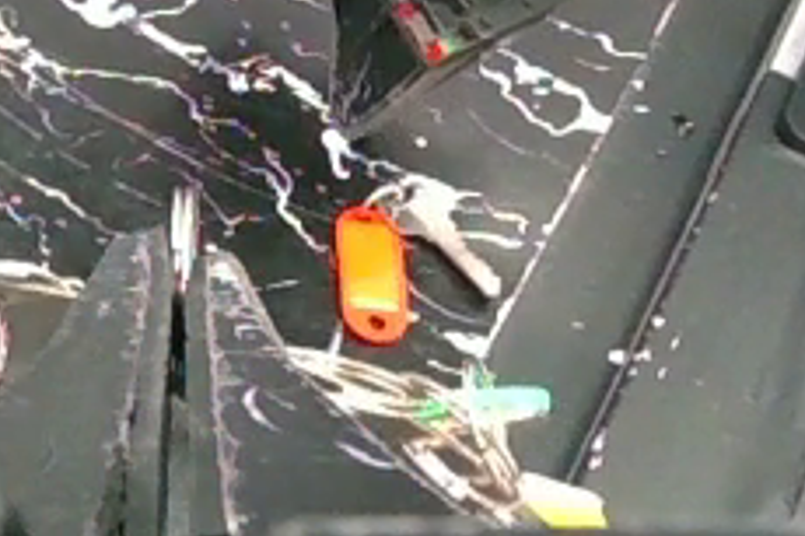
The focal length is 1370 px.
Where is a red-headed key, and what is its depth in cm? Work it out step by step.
Position in the image: (369, 253)
Edges: (364, 207), (379, 346)
Size in pixels = √((379 - 364)² + (346 - 207)²) = 140 px
Physical size ≈ 4.7 cm
Depth = focal length · physical size / size in pixels = 1370 · 4.7 / 140 = 46.0 cm
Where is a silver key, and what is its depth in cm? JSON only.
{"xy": [425, 204], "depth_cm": 46.6}
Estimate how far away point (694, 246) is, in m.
0.465
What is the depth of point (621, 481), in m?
0.415
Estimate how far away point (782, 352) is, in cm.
44.3
